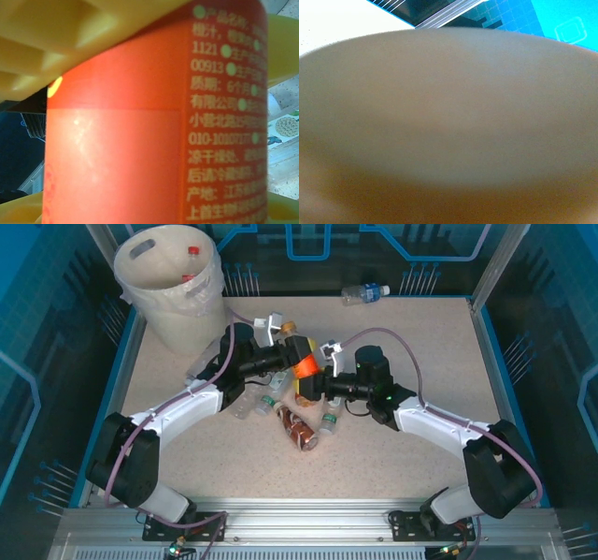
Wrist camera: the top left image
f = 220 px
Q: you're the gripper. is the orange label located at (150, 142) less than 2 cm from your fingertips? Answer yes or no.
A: No.
